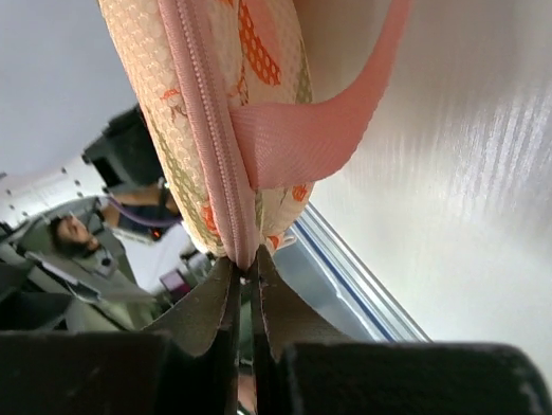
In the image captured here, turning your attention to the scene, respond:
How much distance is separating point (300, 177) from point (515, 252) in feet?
0.27

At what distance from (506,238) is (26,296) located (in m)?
0.29

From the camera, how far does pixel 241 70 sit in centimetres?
10.5

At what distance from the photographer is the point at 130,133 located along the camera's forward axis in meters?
0.46

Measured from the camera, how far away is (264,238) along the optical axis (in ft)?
0.43

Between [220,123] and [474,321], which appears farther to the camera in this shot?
[474,321]

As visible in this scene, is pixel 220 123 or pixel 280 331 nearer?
pixel 280 331

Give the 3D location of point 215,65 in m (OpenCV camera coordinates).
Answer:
(-0.014, -0.033, 0.096)

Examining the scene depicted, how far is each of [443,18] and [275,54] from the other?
0.150 ft

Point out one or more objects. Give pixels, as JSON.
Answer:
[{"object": "laundry bag", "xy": [238, 0]}]

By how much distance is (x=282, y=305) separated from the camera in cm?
9.0

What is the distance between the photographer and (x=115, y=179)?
0.49 metres

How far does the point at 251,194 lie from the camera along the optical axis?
0.362ft

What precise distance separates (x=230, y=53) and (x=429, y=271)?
0.15 meters

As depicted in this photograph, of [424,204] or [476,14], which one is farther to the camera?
[424,204]

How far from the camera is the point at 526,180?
0.12 m

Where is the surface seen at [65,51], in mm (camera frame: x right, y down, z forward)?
(-361, -267, 681)

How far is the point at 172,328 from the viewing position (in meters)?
0.07
